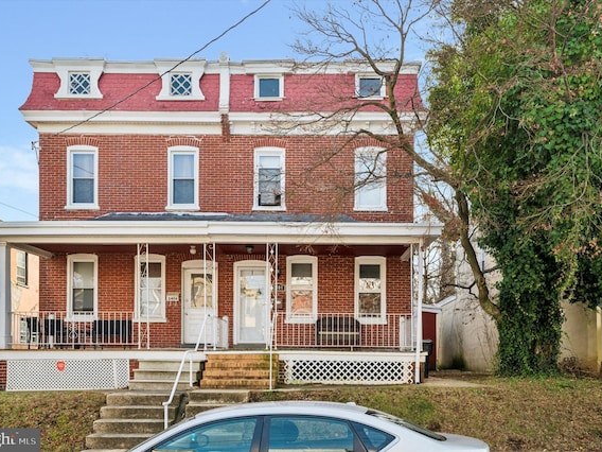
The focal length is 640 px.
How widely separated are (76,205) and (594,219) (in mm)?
13353

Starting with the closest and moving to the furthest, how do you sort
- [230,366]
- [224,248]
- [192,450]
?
[192,450]
[230,366]
[224,248]

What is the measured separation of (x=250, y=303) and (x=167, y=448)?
12.2m

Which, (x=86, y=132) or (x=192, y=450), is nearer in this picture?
(x=192, y=450)

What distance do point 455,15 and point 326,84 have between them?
528 cm

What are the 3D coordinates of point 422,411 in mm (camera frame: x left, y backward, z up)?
(-2310, -12177, -3519)

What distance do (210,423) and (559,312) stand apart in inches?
459

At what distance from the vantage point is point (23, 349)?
1492 centimetres

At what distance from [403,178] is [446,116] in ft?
6.77

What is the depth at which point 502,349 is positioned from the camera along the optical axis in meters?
15.5

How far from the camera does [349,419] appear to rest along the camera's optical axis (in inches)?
236

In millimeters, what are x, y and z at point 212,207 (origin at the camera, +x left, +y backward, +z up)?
(2505, -18162, 525)

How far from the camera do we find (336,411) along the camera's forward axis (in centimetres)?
608

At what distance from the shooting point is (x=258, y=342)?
1792 centimetres

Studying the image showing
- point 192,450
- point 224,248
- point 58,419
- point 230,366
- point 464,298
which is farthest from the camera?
point 464,298

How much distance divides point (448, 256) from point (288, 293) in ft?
50.3

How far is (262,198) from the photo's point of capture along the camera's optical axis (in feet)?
60.1

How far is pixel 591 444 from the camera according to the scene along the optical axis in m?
11.0

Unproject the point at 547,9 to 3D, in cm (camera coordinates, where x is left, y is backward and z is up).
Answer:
(-507, -1315, 446)

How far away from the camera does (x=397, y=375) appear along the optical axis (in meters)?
14.6

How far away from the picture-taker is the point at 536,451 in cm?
1085

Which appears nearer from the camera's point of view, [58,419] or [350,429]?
[350,429]

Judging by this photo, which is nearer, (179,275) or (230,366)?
(230,366)
